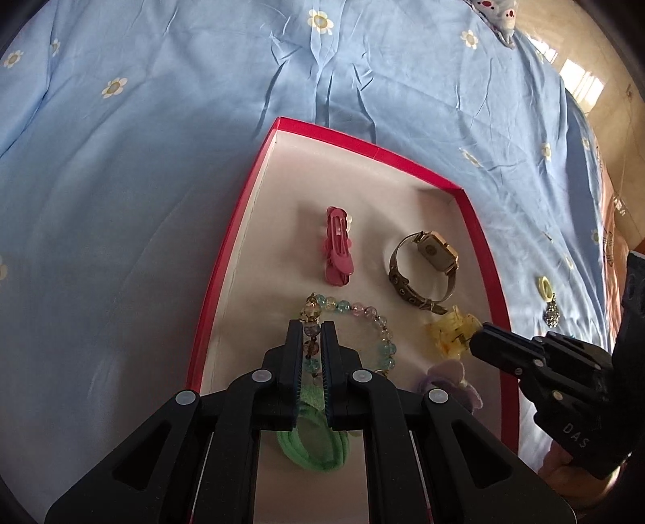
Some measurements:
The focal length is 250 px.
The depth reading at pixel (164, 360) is 9.8 centimeters.
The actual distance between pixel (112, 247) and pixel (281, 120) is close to 16.9 centimeters.
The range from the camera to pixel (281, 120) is 19.0 centimeters.
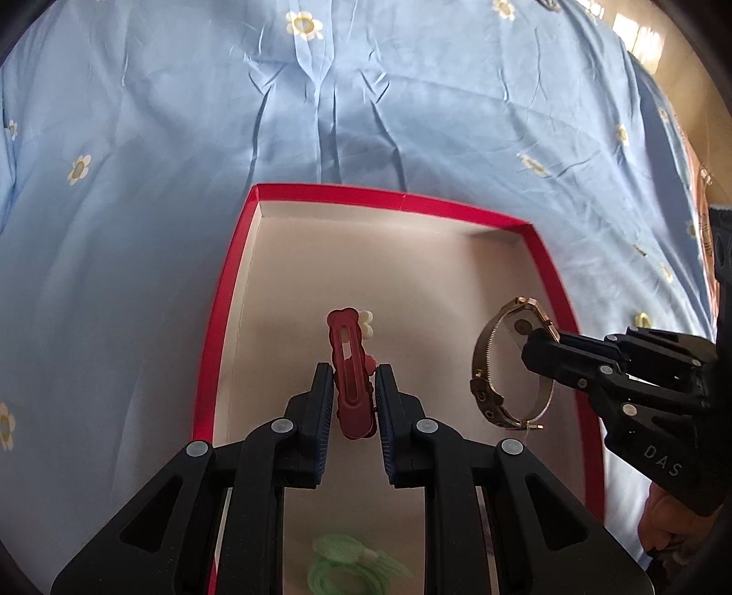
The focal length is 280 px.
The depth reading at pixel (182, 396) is 11.4 centimeters.
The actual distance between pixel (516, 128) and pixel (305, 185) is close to 32.8 centimeters.
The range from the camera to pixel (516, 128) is 28.7 centimeters.
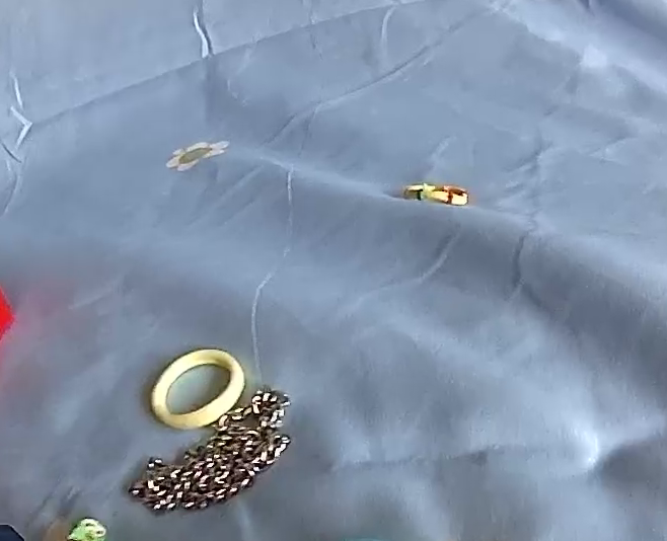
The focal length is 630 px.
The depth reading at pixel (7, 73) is 53.3 centimeters.
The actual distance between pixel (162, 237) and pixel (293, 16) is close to 23.6 centimeters.
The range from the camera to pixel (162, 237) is 34.6 centimeters.
